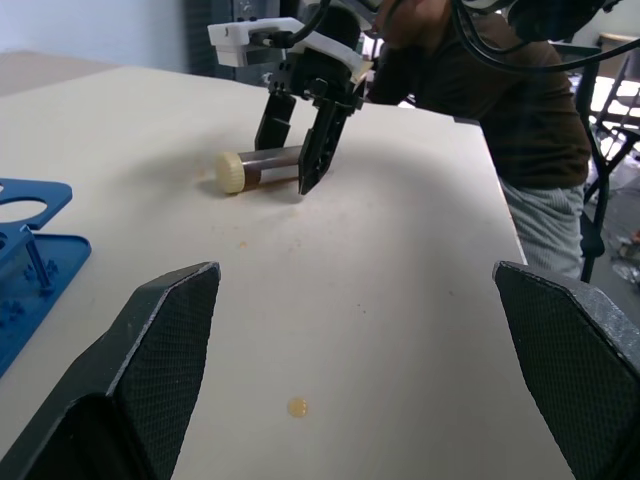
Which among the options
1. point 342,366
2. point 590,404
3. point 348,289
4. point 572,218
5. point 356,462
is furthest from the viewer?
point 572,218

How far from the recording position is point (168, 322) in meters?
0.07

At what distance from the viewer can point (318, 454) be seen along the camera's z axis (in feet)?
0.49

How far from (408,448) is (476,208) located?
0.791 feet

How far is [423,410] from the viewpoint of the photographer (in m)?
0.17

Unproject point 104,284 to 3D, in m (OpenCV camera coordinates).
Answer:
(-0.122, 0.024, 0.222)

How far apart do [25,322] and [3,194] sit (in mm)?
77

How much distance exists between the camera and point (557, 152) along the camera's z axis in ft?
2.84

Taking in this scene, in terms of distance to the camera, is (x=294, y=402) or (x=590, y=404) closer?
(x=590, y=404)

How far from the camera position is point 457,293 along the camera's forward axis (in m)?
0.24

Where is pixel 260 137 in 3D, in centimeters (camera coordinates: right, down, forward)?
(-5.4, -9.7, 36.2)

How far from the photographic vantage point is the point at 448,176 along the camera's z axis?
39.6cm

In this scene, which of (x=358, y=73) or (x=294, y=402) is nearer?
(x=294, y=402)

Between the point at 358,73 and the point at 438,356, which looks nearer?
the point at 438,356

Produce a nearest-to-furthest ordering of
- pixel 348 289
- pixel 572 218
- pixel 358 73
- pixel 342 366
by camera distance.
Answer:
1. pixel 342 366
2. pixel 348 289
3. pixel 358 73
4. pixel 572 218

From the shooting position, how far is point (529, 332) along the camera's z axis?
84 millimetres

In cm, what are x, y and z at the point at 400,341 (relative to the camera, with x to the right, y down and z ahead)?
(4.2, 5.1, 20.2)

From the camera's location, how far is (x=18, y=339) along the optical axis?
0.18 meters

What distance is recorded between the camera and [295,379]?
0.18 meters

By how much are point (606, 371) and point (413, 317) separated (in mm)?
157

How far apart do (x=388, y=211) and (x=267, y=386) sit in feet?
0.62

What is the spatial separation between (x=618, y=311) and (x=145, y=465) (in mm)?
84
